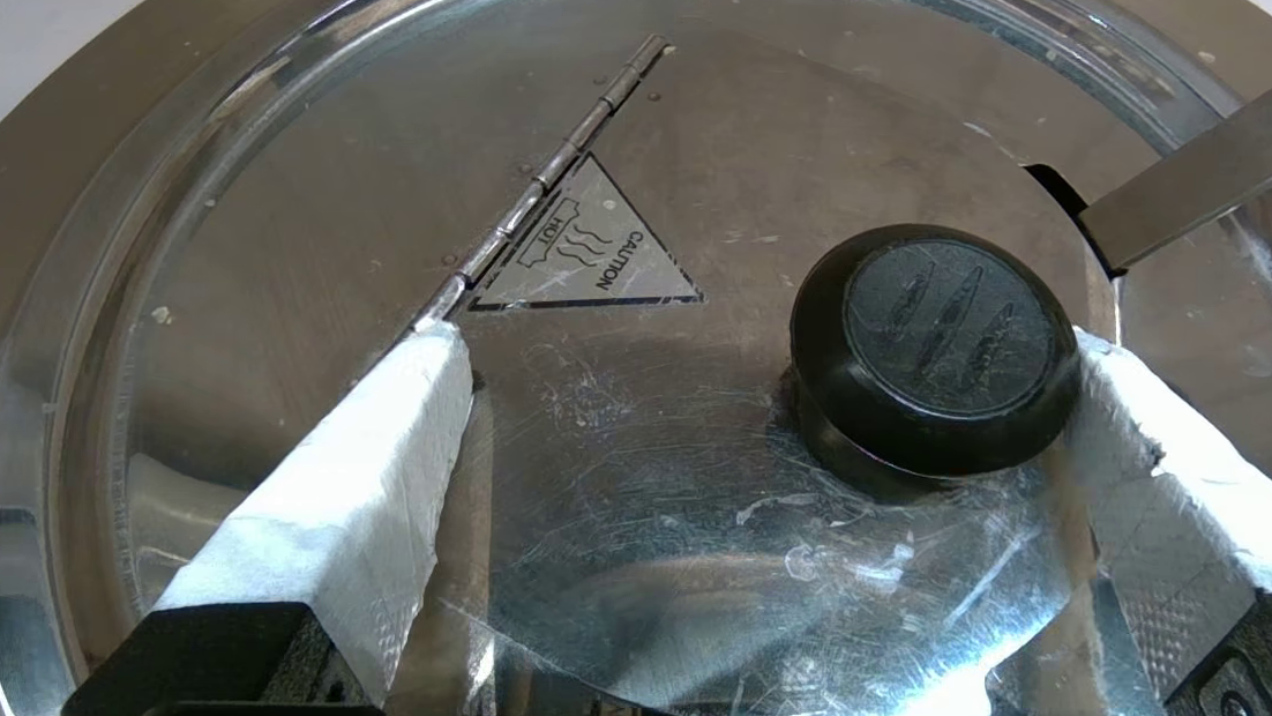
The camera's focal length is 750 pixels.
width (the black knob): 4.0 centimetres
the black knob distance to camera: 10.8 centimetres
